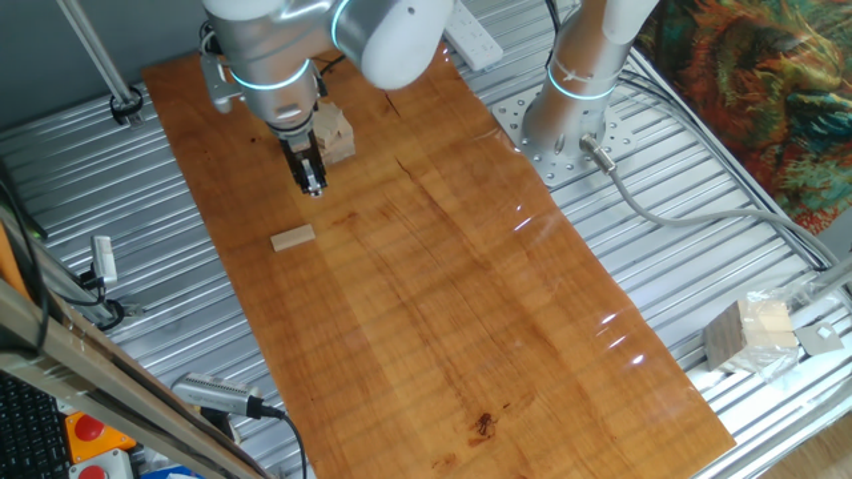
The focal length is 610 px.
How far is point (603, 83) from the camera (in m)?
1.046
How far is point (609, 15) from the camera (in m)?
0.904
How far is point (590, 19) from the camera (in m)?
0.944
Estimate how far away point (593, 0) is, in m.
0.911
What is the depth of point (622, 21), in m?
0.912
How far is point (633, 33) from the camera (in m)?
0.961
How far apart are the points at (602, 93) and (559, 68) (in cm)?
8.8
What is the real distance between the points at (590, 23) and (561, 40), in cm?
8.7
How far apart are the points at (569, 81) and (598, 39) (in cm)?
11.0
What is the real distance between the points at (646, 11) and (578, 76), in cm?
15.3
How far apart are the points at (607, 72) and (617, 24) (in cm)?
11.5
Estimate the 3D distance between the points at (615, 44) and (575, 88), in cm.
11.4
